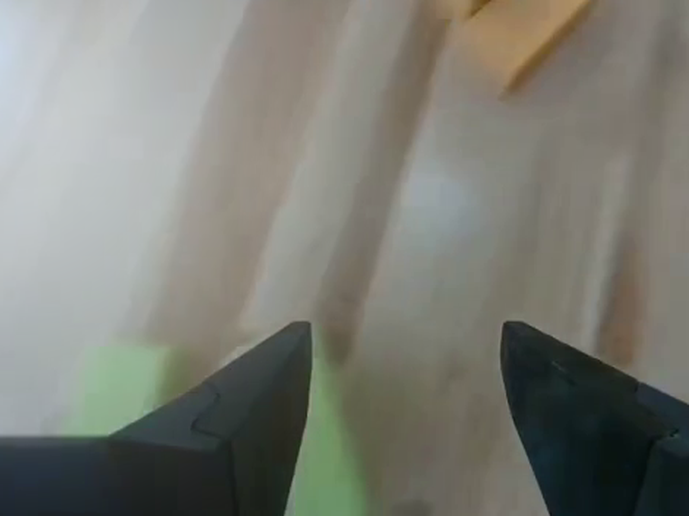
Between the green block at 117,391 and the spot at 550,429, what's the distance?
They're about 5.6 inches apart.
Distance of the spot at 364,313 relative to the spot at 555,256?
Just about 3.1 inches.
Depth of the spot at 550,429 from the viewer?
Depth: 3.2 inches.
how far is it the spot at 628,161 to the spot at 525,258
roughly 2.4 inches
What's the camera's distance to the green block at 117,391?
The depth is 6.5 inches.
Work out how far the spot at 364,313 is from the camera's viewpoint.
Around 7.1 inches.
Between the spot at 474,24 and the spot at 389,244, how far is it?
That's roughly 3.7 inches.
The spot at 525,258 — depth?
7.2 inches or so.
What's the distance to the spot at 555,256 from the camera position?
Somewhere near 7.1 inches.
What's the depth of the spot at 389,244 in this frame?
It's 7.3 inches away.
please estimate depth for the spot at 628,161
7.4 inches.
